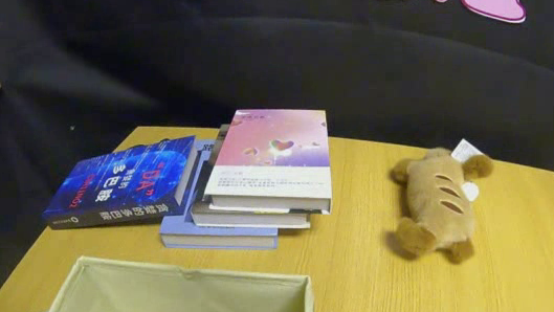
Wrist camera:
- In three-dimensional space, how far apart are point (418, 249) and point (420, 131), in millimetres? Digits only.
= 397
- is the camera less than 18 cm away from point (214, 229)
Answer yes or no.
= no
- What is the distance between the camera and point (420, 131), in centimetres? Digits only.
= 71.1
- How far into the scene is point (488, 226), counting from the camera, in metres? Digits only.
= 0.455
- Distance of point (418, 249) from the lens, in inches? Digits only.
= 15.5
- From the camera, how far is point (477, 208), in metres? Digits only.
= 0.491
